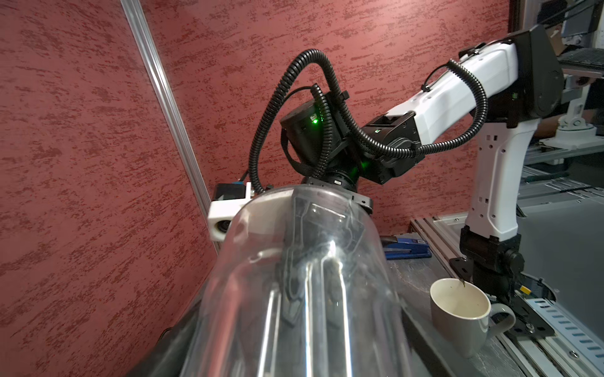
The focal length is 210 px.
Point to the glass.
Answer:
(294, 293)

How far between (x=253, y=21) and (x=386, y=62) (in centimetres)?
39.8

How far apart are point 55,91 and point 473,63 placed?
70.3 cm

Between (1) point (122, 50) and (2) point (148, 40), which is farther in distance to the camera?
(2) point (148, 40)

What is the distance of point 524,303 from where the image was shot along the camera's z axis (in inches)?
15.95

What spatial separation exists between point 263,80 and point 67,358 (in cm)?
71.3

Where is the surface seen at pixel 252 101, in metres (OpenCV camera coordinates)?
(-0.151, -0.256, 0.680)

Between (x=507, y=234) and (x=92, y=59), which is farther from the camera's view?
(x=92, y=59)

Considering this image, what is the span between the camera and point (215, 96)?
684 millimetres

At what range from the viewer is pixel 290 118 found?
21.9 centimetres

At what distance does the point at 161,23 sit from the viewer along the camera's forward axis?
0.629 m

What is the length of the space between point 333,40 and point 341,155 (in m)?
0.500

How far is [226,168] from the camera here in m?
0.763

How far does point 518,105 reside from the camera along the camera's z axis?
30.0cm

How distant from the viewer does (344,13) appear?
582 millimetres

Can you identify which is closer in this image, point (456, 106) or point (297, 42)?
point (456, 106)

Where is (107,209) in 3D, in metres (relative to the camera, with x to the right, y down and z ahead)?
(-0.420, 0.047, 0.462)

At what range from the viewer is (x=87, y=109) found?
45.3 centimetres
